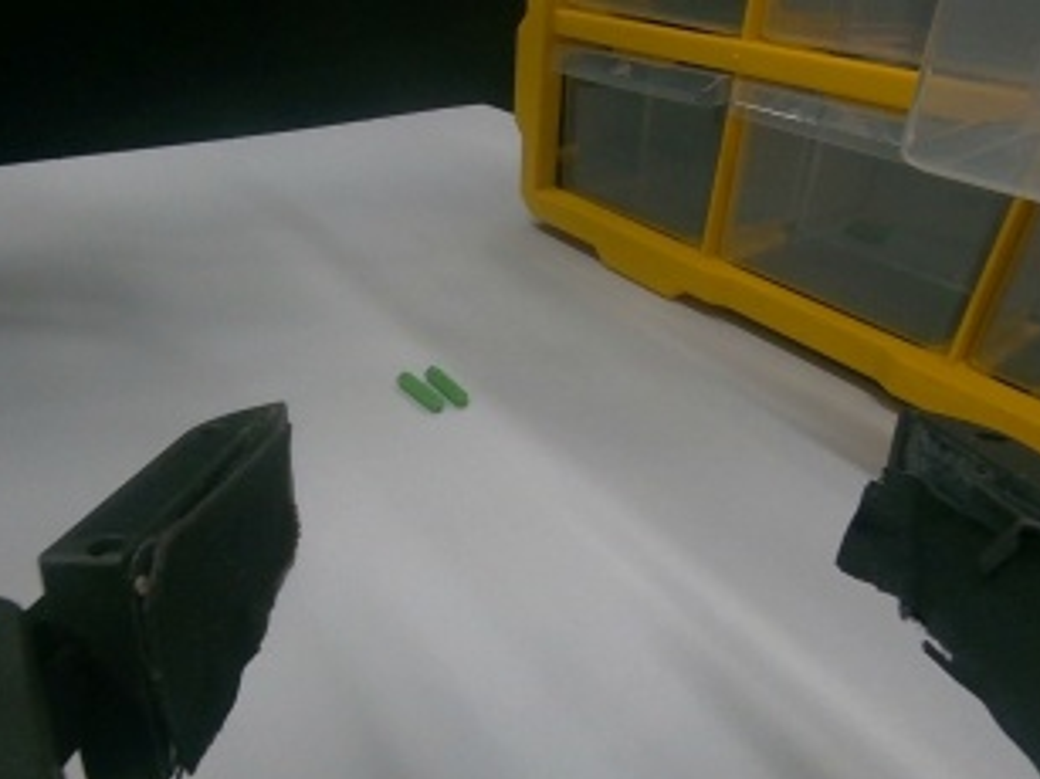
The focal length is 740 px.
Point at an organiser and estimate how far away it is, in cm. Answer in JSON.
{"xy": [851, 228], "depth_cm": 29.6}
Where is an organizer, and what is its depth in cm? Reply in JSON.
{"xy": [713, 133], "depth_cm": 33.2}
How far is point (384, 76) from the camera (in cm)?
64.5
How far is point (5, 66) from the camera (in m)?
0.50
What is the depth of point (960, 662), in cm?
8.3
